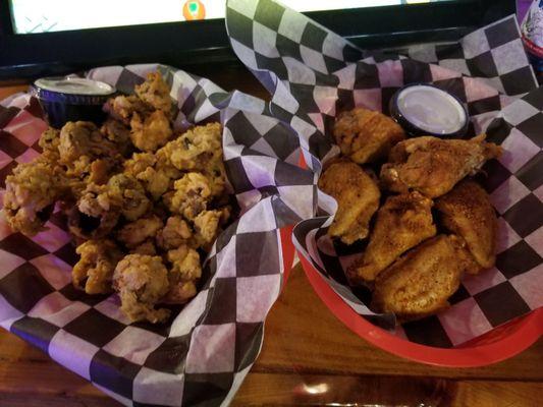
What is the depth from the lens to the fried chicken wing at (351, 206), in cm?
32.7
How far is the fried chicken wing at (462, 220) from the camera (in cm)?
32.0
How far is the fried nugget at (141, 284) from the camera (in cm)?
28.0
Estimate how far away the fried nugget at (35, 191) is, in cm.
29.9
